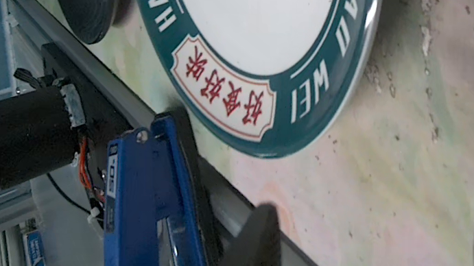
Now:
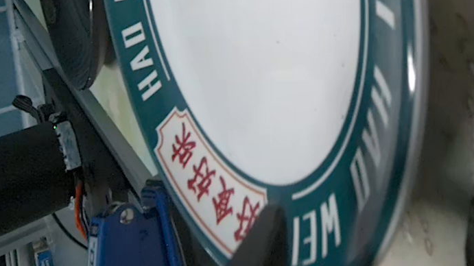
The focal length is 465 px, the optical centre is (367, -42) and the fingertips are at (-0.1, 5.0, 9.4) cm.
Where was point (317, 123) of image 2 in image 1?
[310, 12]
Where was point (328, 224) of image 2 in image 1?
[319, 81]
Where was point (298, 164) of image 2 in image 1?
[294, 51]
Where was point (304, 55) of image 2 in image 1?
out of view
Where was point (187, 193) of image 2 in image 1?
[201, 99]
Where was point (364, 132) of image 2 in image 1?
[346, 2]
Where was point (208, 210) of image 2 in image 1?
[219, 108]
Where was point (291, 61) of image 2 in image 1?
out of view
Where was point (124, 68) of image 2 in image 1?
[142, 7]
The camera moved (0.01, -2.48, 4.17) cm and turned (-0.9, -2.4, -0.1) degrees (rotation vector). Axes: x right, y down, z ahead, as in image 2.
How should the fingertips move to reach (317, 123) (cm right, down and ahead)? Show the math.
In image 1: (310, 12)
Lens distortion: small
Without the rotation = (310, 12) rotated by (0.9, 2.4, 0.1) degrees = (330, 4)
Disparity in y = 4 − 123 = -119 px
Pixels from centre = 4 − (-42) = 46 px
Depth = (focal length × move down − pixels from centre × move ahead) / disparity = (465 × (-2.48) − 46 × 4.17) / (-119) = (-1153.2 − 191.82) / (-119) = -1345.02 / (-119) = 11.3 cm
Right of the camera ≈ -1.2 cm
Down from the camera ≈ 3.7 cm
From the fingertips = (right, down, depth) − fingertips = (-1.2, 3.7, 11.3) − (-0.1, 5.0, 9.4) = (-1.1, -1.3, 1.9) cm
Would closing now pinch that exact spot? no
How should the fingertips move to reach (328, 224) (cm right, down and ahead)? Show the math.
In image 1: (319, 81)
Lens distortion: small
Without the rotation = (319, 81) rotated by (0.9, 2.4, 0.1) degrees = (339, 73)
Disparity in y = 73 − 224 = -151 px
Pixels from centre = 73 − (-42) = 115 px
Depth = (focal length × move down − pixels from centre × move ahead) / disparity = (465 × (-2.48) − 115 × 4.17) / (-151) = (-1153.2 − 479.55) / (-151) = -1632.75 / (-151) = 10.8 cm
Right of the camera ≈ -0.9 cm
Down from the camera ≈ 5.8 cm
From the fingertips = (right, down, depth) − fingertips = (-0.9, 5.8, 10.8) − (-0.1, 5.0, 9.4) = (-0.8, 0.8, 1.4) cm
Would closing now pinch that exact spot? maybe
